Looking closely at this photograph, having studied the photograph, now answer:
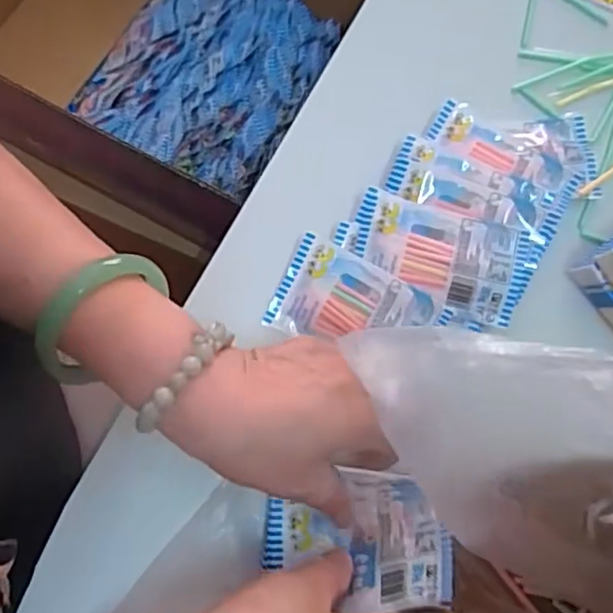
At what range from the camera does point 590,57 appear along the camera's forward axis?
46.6cm

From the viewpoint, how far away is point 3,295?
31.6 centimetres

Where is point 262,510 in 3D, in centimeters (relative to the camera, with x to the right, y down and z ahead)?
(-2.6, 12.1, 37.8)

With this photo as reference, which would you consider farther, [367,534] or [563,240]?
[563,240]

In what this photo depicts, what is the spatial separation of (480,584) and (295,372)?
0.529 feet

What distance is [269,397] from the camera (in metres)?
0.31

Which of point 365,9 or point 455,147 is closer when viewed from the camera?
point 455,147

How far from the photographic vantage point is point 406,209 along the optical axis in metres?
0.40

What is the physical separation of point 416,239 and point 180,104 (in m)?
0.35

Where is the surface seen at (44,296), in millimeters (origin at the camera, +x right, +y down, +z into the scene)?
(-131, -5, 320)

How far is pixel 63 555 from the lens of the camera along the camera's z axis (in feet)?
1.24

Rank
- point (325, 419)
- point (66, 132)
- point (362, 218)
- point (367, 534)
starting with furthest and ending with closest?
point (66, 132) > point (362, 218) > point (367, 534) > point (325, 419)

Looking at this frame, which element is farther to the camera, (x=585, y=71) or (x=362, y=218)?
(x=585, y=71)

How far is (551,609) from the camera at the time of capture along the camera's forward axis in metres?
0.35

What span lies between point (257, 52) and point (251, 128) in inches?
3.59

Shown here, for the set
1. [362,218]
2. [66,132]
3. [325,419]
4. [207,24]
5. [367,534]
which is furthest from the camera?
[207,24]

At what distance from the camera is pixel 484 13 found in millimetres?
481

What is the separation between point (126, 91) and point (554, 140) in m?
0.42

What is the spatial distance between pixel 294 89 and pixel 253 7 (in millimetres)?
112

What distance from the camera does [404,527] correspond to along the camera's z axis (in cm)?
34.7

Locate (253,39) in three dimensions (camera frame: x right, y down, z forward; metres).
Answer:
(-0.054, -0.274, 0.656)

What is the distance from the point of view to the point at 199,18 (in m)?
0.67

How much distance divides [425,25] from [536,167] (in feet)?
0.47
